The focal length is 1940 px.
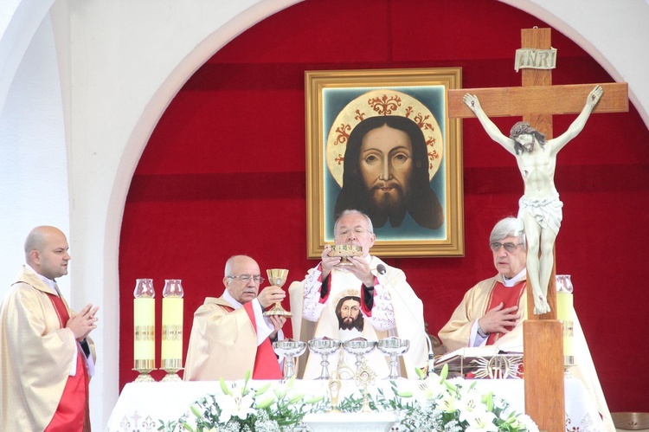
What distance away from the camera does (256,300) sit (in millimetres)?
10593

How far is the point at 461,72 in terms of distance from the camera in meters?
13.6

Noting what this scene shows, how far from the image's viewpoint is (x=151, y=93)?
13.2 meters

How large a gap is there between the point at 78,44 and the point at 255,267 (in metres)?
2.56

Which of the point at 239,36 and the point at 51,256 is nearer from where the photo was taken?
the point at 51,256

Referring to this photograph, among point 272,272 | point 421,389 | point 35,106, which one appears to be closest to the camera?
point 421,389

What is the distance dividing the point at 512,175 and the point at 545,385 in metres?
6.05

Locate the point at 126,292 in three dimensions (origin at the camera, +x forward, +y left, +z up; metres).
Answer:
(13.84, 1.41, -0.54)

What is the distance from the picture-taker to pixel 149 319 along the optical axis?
29.9 feet

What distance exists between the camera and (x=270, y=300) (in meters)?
10.1

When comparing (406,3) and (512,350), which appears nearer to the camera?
(512,350)

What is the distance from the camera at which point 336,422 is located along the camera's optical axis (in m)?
7.15

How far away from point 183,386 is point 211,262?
5.37 m

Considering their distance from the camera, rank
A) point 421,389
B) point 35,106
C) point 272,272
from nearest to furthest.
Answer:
point 421,389 < point 272,272 < point 35,106

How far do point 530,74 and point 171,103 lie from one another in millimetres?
6062

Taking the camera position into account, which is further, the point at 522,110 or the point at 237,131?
the point at 237,131

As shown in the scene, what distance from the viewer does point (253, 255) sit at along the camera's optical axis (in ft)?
45.1

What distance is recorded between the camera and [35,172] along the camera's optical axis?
1306 cm

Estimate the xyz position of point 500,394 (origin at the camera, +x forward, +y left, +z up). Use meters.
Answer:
(8.26, -0.75, -0.76)

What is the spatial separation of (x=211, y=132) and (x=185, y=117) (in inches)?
8.6

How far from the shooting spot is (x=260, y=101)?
45.7ft

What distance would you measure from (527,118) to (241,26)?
18.4 ft

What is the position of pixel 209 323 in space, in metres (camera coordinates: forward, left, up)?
(10.81, 0.64, -0.60)
